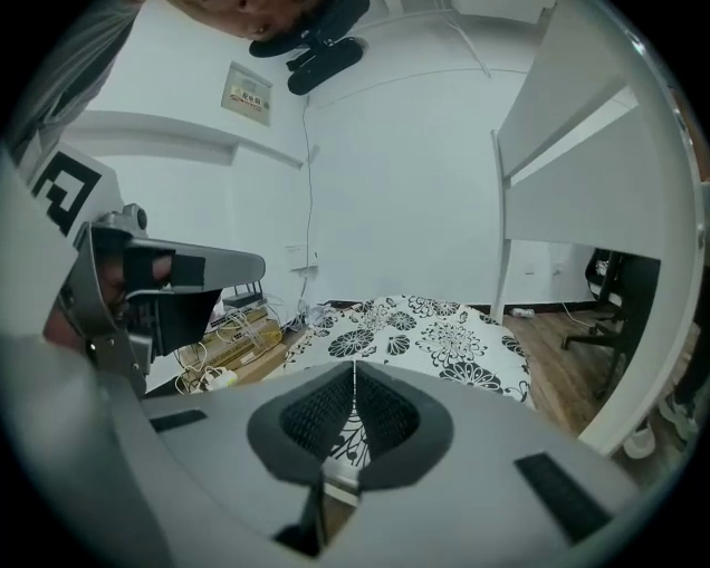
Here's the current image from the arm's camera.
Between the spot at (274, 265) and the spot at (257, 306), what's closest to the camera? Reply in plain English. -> The spot at (274, 265) and the spot at (257, 306) differ in depth, and the closer of them is the spot at (257, 306).
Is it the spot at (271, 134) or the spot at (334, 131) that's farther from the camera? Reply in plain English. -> For the spot at (271, 134) versus the spot at (334, 131), the deeper object is the spot at (334, 131).
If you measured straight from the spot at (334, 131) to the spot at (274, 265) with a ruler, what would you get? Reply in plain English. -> Going straight from the spot at (334, 131) to the spot at (274, 265) covers 127.2 centimeters.
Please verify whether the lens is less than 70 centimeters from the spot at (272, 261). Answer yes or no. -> no
